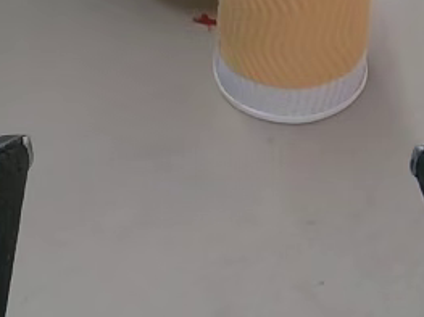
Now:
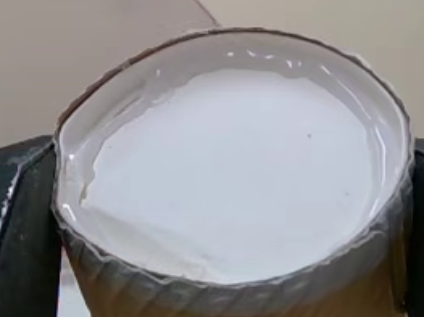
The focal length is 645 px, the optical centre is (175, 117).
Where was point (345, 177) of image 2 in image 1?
out of view
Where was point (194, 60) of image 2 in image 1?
moved
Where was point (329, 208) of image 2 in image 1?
out of view
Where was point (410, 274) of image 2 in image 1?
on the gripper
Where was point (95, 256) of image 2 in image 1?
moved
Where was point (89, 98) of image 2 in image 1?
moved
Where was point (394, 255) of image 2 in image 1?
on the gripper
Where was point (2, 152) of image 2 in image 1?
on the gripper
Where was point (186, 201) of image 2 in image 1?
out of view
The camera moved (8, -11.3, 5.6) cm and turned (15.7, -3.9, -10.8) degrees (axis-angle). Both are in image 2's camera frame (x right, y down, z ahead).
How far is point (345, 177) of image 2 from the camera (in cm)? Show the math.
Same point in image 1: out of view, so can't triangulate
Estimated depth: about 9.0 cm
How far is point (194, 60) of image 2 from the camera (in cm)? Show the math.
Same point in image 1: it moved, so can't triangulate
Estimated depth: about 11.5 cm
